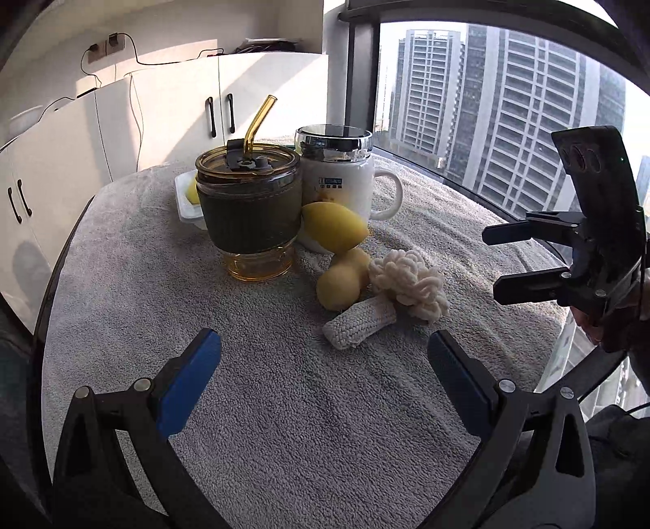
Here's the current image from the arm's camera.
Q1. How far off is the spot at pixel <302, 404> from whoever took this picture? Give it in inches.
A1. Looks like 5.8 in.

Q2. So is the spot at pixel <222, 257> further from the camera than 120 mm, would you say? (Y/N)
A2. Y

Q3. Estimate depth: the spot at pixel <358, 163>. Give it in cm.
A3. Close to 21.6 cm.

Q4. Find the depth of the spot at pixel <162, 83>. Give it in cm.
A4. Approximately 46.4 cm.

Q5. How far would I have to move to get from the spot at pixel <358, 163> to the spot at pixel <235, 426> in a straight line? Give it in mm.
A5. About 232 mm, straight-line.

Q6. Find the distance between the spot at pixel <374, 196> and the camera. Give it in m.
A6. Somewhere near 0.379 m.

